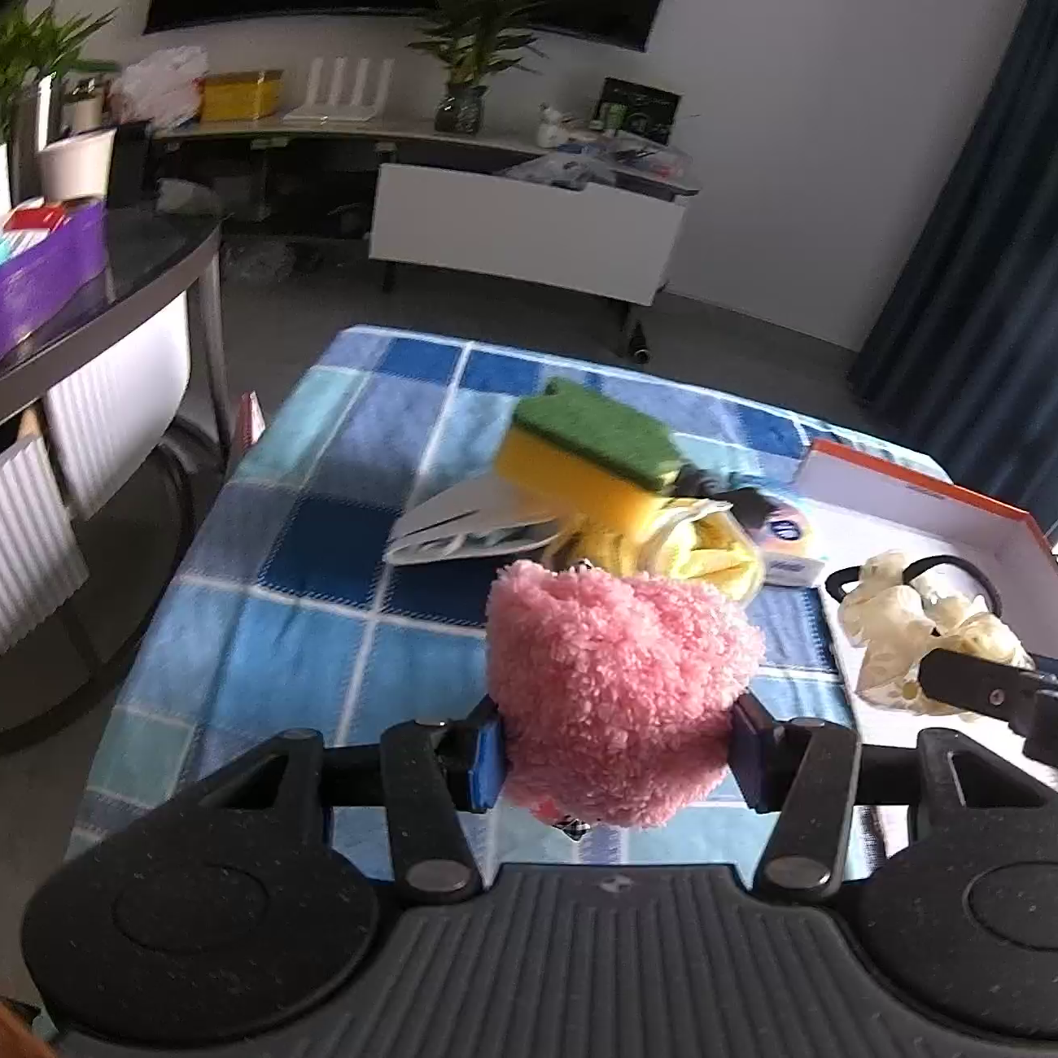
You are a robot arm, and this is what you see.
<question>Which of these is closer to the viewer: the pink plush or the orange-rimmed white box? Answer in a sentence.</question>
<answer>For the pink plush versus the orange-rimmed white box, closer to the camera is the pink plush.</answer>
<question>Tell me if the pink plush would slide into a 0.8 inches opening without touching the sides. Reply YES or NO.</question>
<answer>NO</answer>
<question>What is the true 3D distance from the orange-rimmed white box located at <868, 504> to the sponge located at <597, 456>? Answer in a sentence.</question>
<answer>The estimated distance from the sponge located at <597, 456> to the orange-rimmed white box located at <868, 504> is 10.7 inches.</answer>
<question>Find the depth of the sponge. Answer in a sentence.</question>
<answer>Along the camera's viewing axis, the sponge is 8.7 inches out.</answer>
